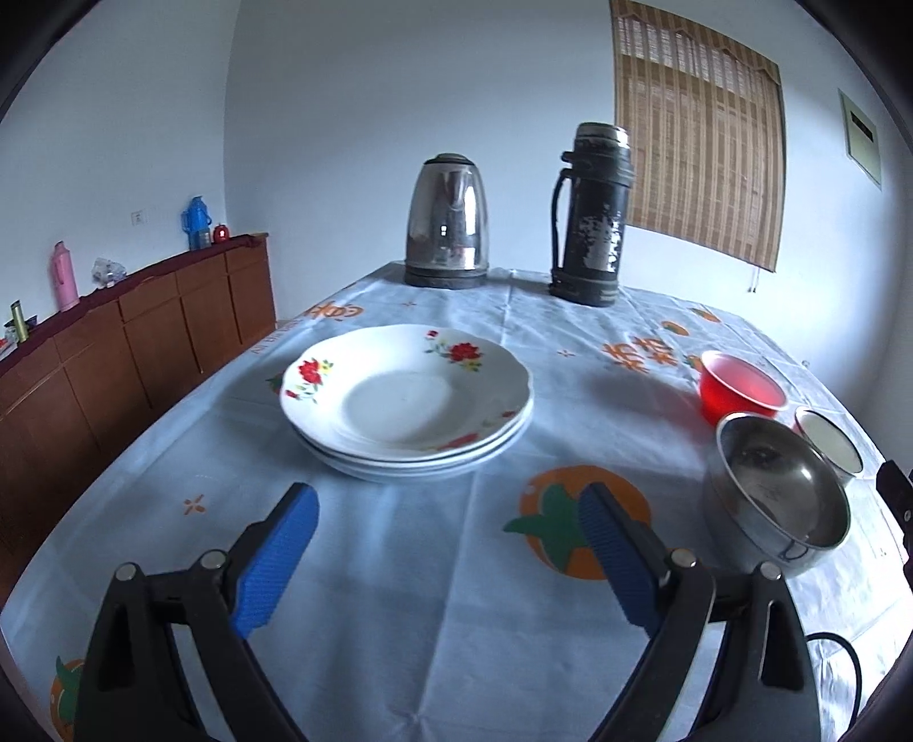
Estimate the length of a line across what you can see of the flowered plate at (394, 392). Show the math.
Real size ≈ 16.9 cm
Edges: (280, 393), (531, 393)
Size in the image = 531 - 280 = 251 px
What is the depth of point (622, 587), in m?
0.073
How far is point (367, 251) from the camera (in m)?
1.961
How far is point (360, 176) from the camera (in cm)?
171.3
